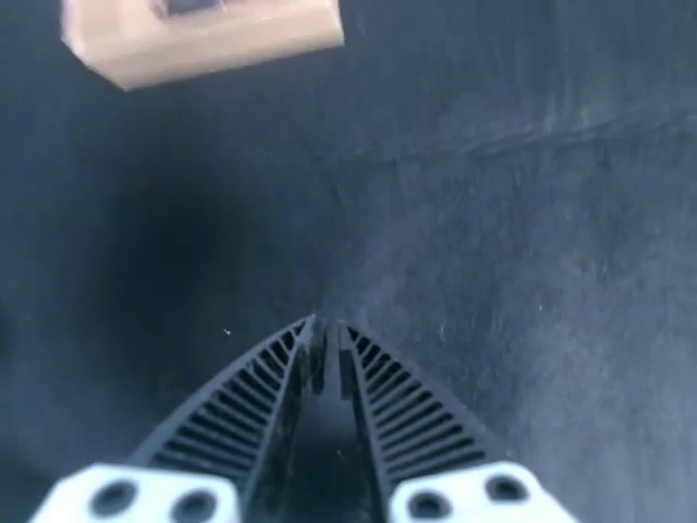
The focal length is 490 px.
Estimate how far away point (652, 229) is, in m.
0.271
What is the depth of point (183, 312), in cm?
31.4
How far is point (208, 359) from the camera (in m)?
0.307
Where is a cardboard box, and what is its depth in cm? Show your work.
Position in the image: (204, 37)
Edges: (66, 45), (341, 45)
Size in pixels = 341 - 66 = 275 px
True size ≈ 16.0 cm
Distance from the camera = focal length * true size / size in pixels = 490 * 16.0 / 275 = 28.5 cm
